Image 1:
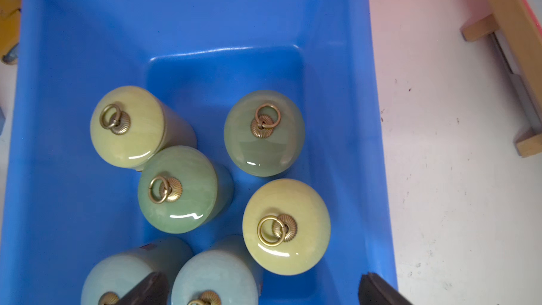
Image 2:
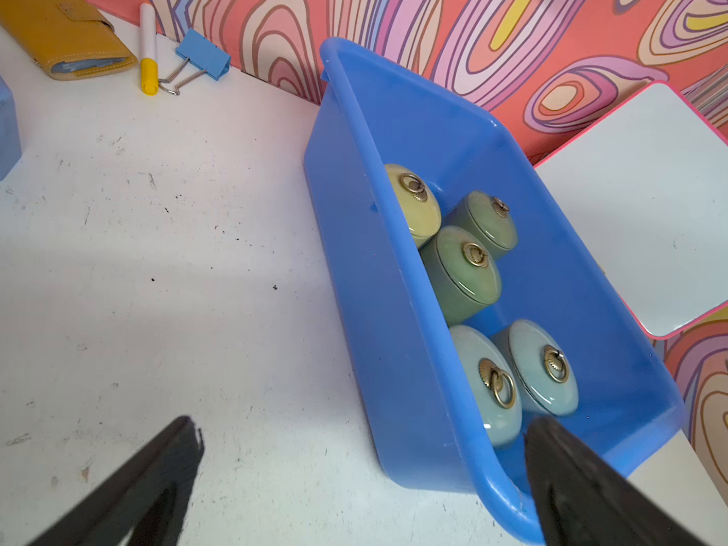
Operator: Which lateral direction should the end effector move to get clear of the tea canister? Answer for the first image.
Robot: right
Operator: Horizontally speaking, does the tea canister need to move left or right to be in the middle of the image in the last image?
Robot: left
